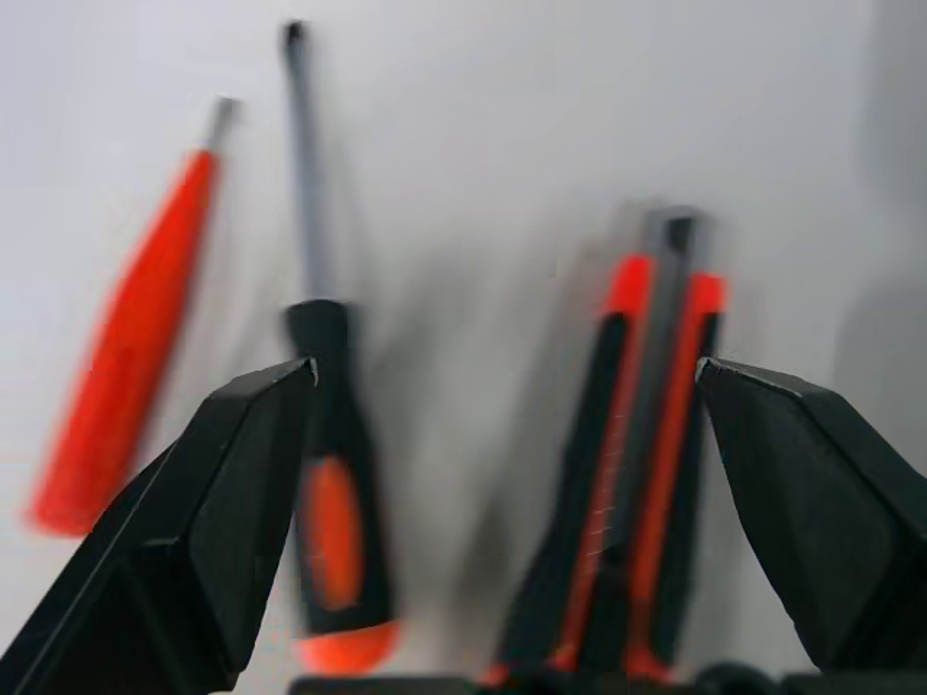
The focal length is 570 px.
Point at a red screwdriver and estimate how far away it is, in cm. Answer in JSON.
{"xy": [89, 469], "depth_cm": 12.0}
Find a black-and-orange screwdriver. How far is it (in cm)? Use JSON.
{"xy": [345, 585], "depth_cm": 11.4}
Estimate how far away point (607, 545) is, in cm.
11.5
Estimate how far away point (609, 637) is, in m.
0.111
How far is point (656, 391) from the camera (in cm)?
12.6
